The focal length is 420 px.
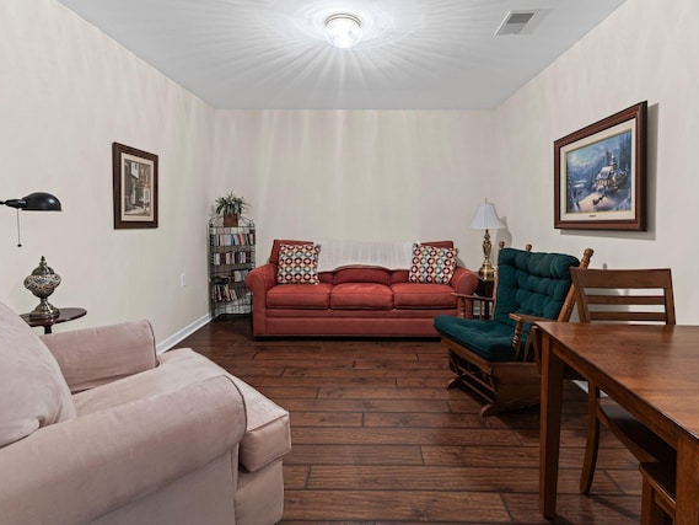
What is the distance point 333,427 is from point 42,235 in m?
1.99

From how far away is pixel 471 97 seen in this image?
170 inches

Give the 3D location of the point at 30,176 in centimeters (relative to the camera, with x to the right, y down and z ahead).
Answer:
(-175, -47, 235)

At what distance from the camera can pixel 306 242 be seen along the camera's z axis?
4.73 m

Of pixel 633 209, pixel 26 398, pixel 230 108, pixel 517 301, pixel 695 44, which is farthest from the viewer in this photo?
pixel 230 108

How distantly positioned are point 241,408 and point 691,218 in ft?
7.14

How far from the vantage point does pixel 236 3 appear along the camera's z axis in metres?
2.46

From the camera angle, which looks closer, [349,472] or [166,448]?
[166,448]

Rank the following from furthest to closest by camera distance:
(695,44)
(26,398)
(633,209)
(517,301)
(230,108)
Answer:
(230,108), (517,301), (633,209), (695,44), (26,398)

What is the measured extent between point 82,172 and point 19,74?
64 centimetres

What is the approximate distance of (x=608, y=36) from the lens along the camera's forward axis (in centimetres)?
259

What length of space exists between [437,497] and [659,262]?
1673 millimetres

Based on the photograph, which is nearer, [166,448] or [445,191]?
[166,448]

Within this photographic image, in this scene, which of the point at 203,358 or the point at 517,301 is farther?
the point at 517,301

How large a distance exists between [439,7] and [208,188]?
10.7 feet

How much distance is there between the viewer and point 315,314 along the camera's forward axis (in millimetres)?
4028

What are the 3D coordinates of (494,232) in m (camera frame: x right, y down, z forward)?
(1.68, -0.34, 4.78)

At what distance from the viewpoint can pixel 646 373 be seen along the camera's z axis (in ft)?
3.62

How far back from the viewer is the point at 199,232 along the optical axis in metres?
4.61

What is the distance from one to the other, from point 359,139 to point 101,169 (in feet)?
9.16

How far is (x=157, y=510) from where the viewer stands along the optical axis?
43.1 inches

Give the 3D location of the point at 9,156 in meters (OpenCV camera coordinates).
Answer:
(-1.76, -0.55, 2.22)

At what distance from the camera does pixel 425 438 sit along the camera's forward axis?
2207 millimetres
